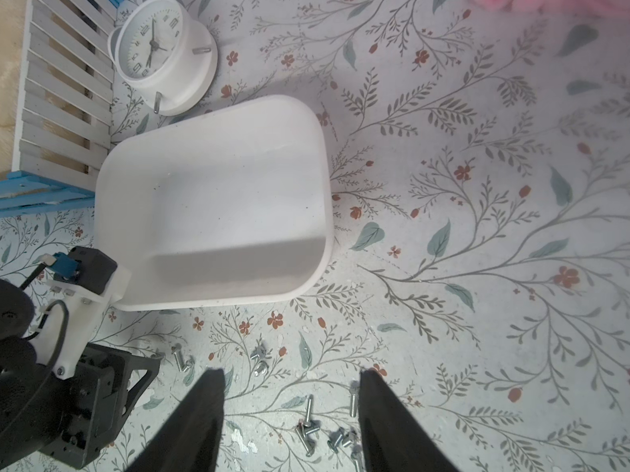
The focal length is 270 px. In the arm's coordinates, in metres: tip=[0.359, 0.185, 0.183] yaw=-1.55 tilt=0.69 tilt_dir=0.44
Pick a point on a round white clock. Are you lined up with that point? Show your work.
Round white clock: at (163, 49)
Going straight down, the gripper lands at: (348, 319)
Offset right in the picture ≈ -0.192 m
Offset up in the picture ≈ 0.273 m
Picture right, in the arm's axes = (cos(yaw), sin(yaw)) = (cos(-1.55), sin(-1.55)) = (0.021, -1.000)
Picture up, in the arm's axes = (-sin(yaw), cos(yaw)) = (1.000, 0.021)
Move = offset right * picture right + offset up * picture up = -0.192 * (0.021, -1.000) + 0.273 * (1.000, 0.021) = (0.269, 0.198) m
Target = tip + move = (0.359, 0.185) + (0.269, 0.198) = (0.628, 0.383) m
Length of the move = sqrt(0.269^2 + 0.198^2) = 0.334 m
Lined up (within 0.02 m)? 0.334 >= 0.02, so no
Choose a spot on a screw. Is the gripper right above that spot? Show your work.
Screw: at (299, 427)
Going straight down, the gripper lands at: (348, 319)
Offset right in the picture ≈ -0.049 m
Offset up in the picture ≈ -0.096 m
Picture right, in the arm's axes = (cos(yaw), sin(yaw)) = (cos(-1.55), sin(-1.55)) = (0.021, -1.000)
Picture up, in the arm's axes = (-sin(yaw), cos(yaw)) = (1.000, 0.021)
Move = offset right * picture right + offset up * picture up = -0.049 * (0.021, -1.000) + (-0.096) * (1.000, 0.021) = (-0.097, 0.047) m
Target = tip + move = (0.359, 0.185) + (-0.097, 0.047) = (0.262, 0.232) m
Length of the move = sqrt((-0.097)^2 + 0.047^2) = 0.108 m
Lined up (within 0.02 m)? 0.108 >= 0.02, so no
